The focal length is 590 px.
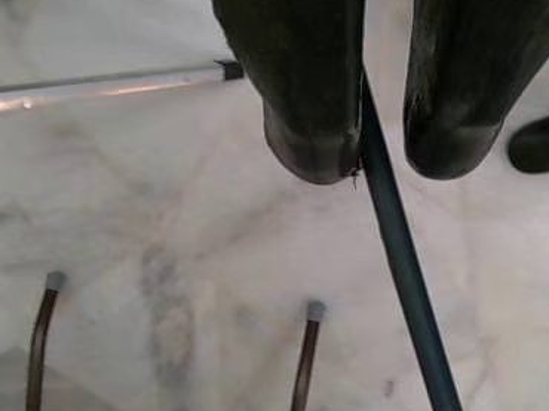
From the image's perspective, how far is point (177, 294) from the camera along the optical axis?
892mm

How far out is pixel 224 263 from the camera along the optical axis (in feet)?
2.80

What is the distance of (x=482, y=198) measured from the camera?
0.74m

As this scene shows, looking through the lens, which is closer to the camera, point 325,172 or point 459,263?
point 325,172

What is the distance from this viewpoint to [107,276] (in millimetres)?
909

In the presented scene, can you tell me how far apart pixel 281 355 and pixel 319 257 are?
0.580 ft

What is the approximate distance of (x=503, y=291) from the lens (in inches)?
30.88

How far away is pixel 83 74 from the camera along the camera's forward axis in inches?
31.73

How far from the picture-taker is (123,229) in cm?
87.4

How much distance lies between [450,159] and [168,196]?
767mm

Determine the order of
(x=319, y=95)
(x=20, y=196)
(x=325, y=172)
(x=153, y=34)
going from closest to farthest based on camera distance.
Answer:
(x=319, y=95)
(x=325, y=172)
(x=153, y=34)
(x=20, y=196)

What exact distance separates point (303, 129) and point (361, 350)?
0.82m

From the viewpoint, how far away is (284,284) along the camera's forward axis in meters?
0.85

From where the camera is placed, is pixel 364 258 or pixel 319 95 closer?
pixel 319 95

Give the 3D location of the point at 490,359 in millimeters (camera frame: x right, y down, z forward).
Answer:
(308, 220, 826)

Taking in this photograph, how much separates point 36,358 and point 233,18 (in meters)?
0.99

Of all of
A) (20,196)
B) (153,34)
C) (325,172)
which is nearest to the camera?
(325,172)

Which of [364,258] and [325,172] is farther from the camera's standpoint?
[364,258]

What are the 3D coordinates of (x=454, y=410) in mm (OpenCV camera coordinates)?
(33, 38, 107)

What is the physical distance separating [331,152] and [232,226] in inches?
29.53

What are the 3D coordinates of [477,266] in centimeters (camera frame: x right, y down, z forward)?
(27.1, 8.1, 77.9)

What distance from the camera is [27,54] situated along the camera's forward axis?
32.11 inches

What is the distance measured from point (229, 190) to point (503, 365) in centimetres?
46.1
